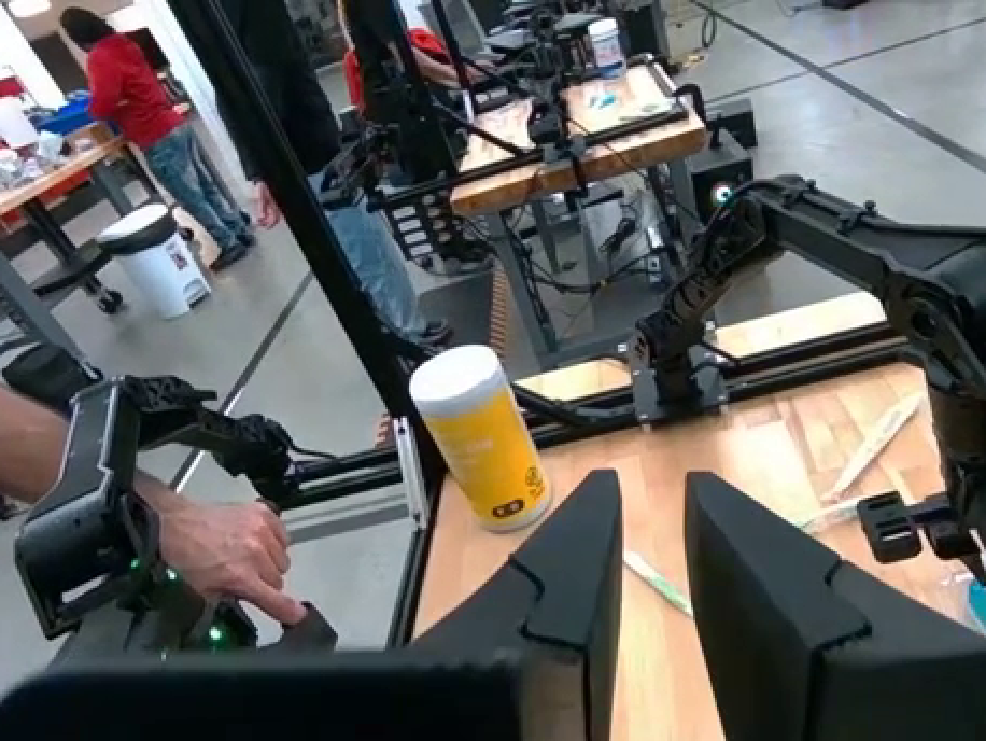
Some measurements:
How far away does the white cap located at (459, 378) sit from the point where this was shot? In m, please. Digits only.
0.780
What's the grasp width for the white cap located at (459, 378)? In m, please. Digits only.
0.099
